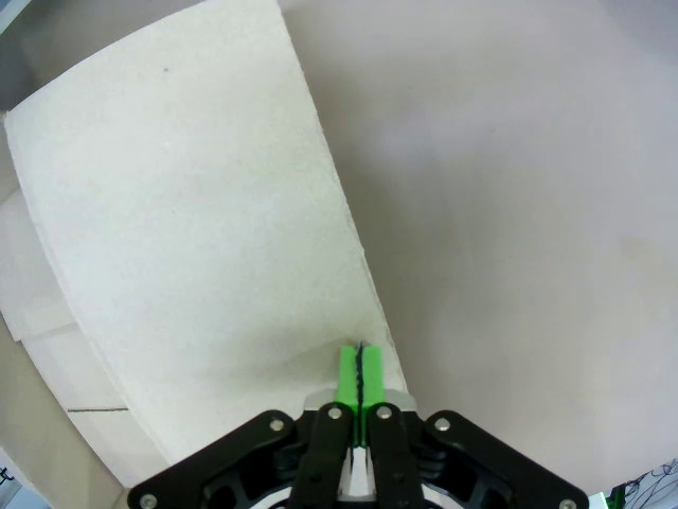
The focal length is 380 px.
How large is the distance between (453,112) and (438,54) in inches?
1.29

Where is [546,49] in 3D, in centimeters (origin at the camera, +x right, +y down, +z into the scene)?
(11.3, -11.7, 16.2)

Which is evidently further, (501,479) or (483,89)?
(483,89)

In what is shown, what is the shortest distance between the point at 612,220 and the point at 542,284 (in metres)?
0.062

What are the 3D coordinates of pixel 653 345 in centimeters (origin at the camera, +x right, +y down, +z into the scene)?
(23.9, 6.3, 21.3)

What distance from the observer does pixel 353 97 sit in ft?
0.613

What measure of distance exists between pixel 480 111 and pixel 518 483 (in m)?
0.174

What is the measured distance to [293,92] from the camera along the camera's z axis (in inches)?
4.68

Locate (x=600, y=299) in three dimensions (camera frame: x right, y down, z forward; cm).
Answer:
(17.2, 2.4, 20.8)

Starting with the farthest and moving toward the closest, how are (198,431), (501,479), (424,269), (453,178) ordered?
(424,269) → (453,178) → (198,431) → (501,479)

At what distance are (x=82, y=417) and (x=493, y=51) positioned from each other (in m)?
0.469

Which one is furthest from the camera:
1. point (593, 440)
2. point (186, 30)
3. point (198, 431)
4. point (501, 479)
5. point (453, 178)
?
point (593, 440)

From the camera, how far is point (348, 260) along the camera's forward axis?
0.450 feet

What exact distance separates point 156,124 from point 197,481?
0.115m

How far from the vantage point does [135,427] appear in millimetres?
301

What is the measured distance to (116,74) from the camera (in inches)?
4.38

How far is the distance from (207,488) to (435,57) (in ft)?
0.677

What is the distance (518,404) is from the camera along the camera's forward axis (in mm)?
242

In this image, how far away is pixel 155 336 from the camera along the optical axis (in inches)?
5.59

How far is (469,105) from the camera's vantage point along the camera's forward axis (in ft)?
0.592

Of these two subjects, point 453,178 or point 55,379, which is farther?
point 55,379

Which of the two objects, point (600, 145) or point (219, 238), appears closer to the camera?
point (219, 238)

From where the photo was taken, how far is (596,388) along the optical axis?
232 mm
